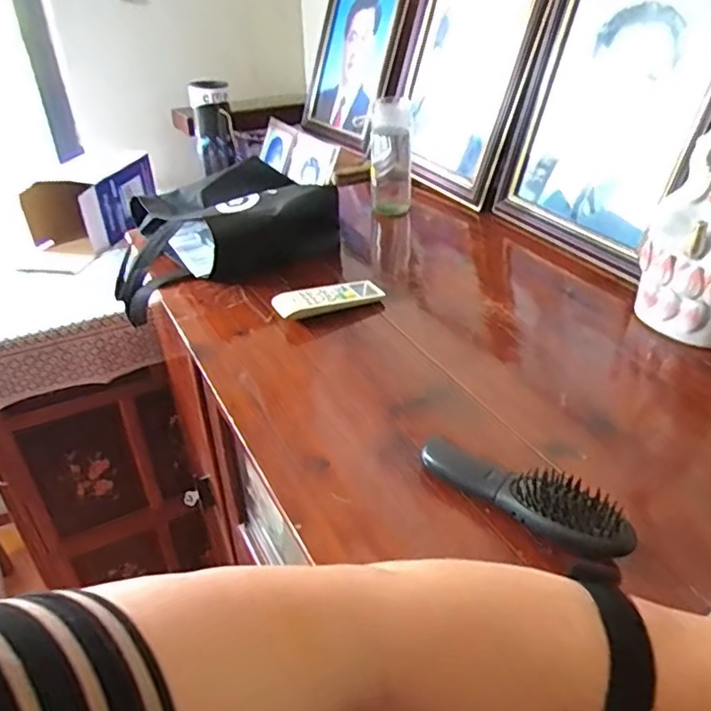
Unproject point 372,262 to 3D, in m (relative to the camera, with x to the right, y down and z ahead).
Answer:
(0.032, -0.173, 1.099)

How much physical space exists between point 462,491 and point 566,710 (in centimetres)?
23.6

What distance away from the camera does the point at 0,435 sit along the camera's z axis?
1.094 meters

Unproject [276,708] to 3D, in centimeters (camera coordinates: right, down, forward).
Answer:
(-2.9, 13.1, 22.0)

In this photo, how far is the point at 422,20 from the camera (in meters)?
1.184

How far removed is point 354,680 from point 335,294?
0.548 m

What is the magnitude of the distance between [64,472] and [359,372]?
0.860 m

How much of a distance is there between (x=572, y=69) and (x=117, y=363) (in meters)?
0.919

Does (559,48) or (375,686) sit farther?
(559,48)

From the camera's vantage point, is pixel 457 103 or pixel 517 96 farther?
pixel 457 103

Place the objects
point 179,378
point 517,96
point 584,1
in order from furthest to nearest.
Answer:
point 179,378 > point 517,96 > point 584,1

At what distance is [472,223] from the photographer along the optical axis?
1.022 metres

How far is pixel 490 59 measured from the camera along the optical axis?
122.6 centimetres

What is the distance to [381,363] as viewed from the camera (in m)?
0.638

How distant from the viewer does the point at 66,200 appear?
4.143 feet

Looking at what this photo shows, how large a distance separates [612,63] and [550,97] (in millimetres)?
110

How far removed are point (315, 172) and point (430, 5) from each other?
38.9cm

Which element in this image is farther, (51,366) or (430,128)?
(430,128)

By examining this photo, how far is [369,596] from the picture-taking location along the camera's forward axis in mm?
246

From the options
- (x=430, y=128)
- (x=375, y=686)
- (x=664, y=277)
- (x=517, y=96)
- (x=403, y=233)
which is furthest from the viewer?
(x=430, y=128)

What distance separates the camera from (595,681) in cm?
24.1

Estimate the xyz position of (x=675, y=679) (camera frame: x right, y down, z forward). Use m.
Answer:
(0.137, 0.139, 0.254)

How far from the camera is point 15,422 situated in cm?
110.1
